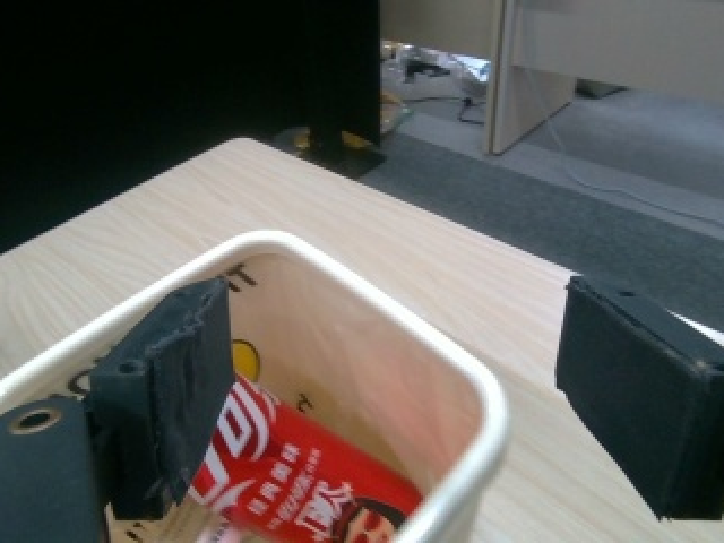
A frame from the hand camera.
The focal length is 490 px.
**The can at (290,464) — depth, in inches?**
roughly 8 in

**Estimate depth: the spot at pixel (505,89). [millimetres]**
roughly 1599 mm

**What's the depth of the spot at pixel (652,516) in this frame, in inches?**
roughly 11 in

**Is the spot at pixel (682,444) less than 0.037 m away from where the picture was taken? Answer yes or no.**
no

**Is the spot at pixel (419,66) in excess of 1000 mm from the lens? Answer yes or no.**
yes

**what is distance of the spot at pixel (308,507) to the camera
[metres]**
roughly 0.21 m

